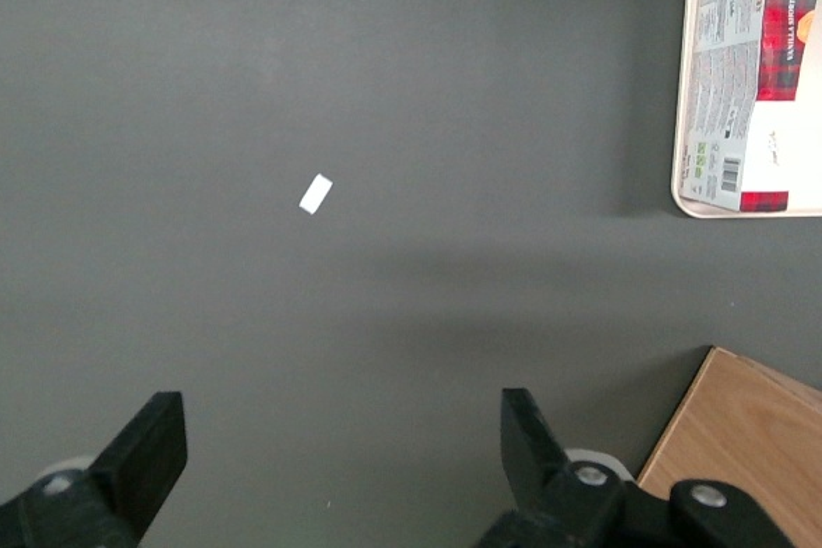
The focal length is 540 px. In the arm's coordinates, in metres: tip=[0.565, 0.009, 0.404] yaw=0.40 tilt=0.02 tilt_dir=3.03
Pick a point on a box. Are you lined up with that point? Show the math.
Box: pixel (752, 71)
Going straight down, the gripper lands at: (371, 210)
Offset right in the picture ≈ 0.311 m
Offset up in the picture ≈ 0.122 m
Picture right, in the arm's axes = (cos(yaw), sin(yaw)) = (cos(0.40), sin(0.40)) = (0.921, 0.389)
Picture up, in the arm's axes = (-sin(yaw), cos(yaw)) = (-0.389, 0.921)
Move = offset right × picture right + offset up × picture up = 0.311 × (0.921, 0.389) + 0.122 × (-0.389, 0.921) = (0.239, 0.233) m
Target = tip + move = (0.565, 0.009) + (0.239, 0.233) = (0.804, 0.242) m
Length of the move = √(0.239² + 0.233²) = 0.334 m
Lined up (within 0.02 m)? 0.334 ≥ 0.02, so no
